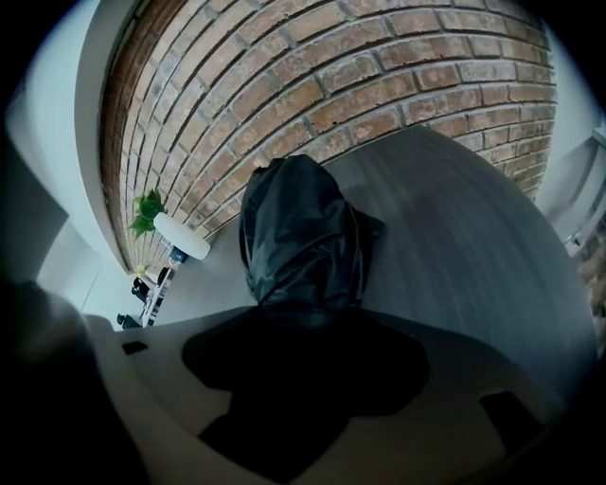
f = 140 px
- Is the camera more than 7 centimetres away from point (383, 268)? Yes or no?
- Yes.
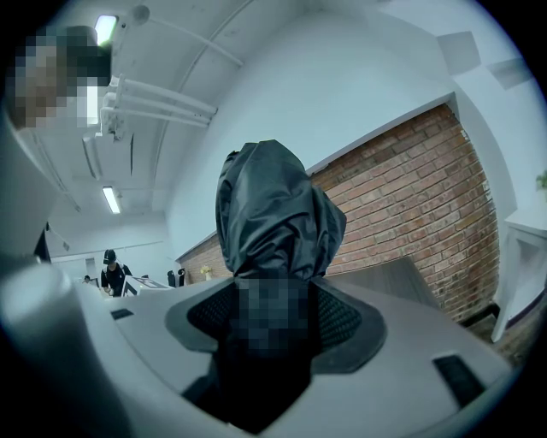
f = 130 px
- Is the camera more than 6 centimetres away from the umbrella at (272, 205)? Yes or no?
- Yes.
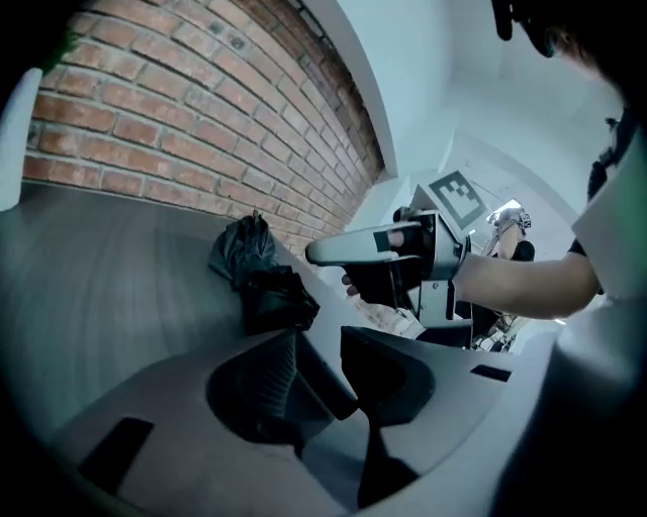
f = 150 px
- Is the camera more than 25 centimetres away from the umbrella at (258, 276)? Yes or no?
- No.
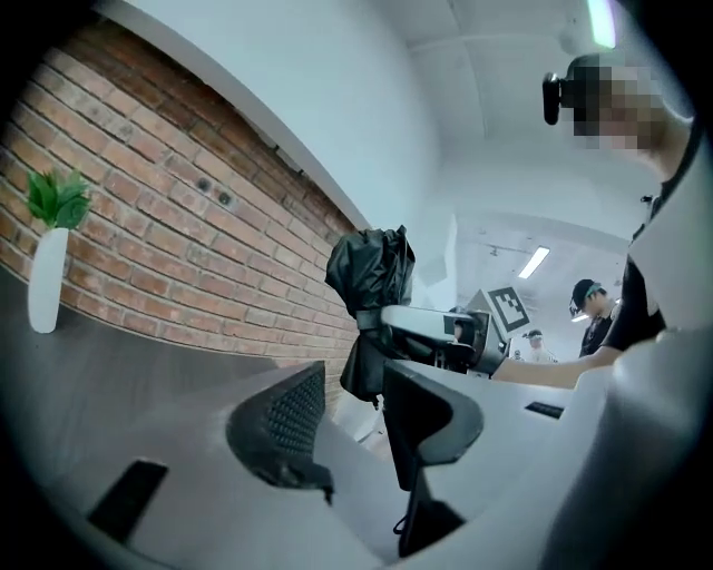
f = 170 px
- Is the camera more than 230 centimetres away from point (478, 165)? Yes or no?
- No.
